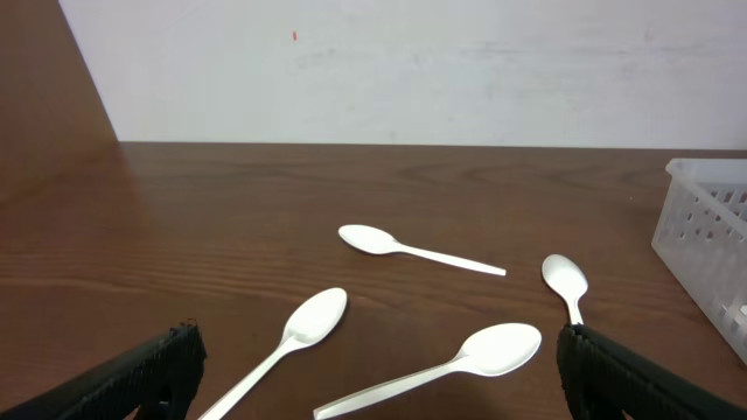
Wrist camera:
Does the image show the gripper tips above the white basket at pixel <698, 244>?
No.
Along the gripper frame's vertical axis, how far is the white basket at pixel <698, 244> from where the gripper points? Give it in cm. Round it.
The up/down offset of the white basket at pixel <698, 244> from the tool axis, in gripper coordinates, is 9 centimetres down.
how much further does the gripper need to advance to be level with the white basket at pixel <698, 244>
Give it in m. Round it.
Something like 0.19 metres.
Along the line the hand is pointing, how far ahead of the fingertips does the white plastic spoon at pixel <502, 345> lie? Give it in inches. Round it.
5 inches.
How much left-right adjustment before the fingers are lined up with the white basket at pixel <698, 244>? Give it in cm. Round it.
Something like 26 centimetres to the right.
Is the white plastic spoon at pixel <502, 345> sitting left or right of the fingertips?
right
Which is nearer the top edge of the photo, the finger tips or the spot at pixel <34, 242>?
The spot at pixel <34, 242> is nearer the top of the photo than the finger tips.
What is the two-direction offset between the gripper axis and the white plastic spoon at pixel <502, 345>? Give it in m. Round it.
You'd move 0.09 metres to the right and 0.14 metres down.
